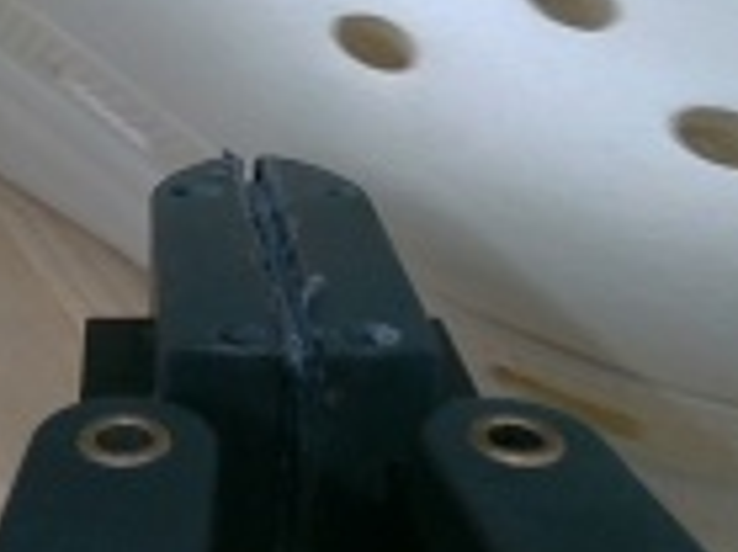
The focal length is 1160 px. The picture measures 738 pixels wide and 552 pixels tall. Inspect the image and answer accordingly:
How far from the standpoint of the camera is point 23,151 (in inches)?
6.69

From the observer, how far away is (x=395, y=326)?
0.081 m

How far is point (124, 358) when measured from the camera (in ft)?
0.286

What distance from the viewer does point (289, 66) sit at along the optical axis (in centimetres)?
12.6

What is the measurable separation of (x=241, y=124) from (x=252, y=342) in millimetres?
58

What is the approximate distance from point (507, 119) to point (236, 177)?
0.107 ft

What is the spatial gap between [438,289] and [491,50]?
0.027 m

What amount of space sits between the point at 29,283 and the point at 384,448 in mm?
121

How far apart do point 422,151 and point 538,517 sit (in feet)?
0.203

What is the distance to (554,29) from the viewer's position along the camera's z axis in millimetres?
124

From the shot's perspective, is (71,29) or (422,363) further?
(71,29)

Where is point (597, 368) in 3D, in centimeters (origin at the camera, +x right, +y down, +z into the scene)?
(2.3, 0.9, 12.7)

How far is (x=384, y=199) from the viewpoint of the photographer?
12.7cm

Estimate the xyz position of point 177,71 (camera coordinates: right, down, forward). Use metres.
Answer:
(-0.022, -0.024, 0.132)

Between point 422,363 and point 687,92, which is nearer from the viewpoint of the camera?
point 422,363

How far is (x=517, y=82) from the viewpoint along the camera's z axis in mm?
122

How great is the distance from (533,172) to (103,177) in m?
0.066

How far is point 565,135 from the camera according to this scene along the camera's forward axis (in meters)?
0.120

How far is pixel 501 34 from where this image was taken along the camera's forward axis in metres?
0.124

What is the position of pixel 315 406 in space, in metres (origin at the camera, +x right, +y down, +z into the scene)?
(-0.004, 0.009, 0.078)
